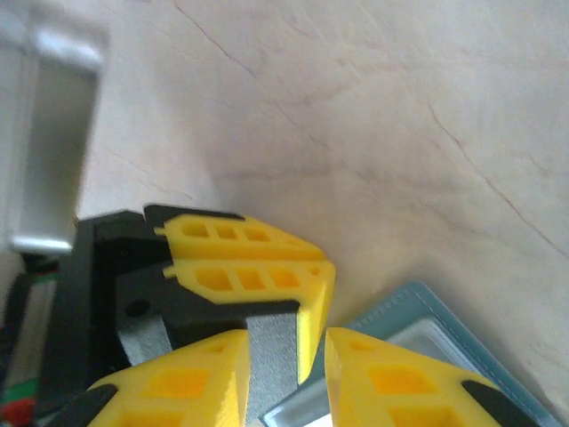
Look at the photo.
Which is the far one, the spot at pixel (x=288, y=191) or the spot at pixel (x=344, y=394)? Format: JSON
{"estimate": "spot at pixel (x=288, y=191)"}

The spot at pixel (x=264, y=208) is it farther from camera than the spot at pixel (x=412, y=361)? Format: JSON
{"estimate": true}

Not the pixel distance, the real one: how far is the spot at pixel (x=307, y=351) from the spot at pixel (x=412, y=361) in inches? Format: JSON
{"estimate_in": 1.7}

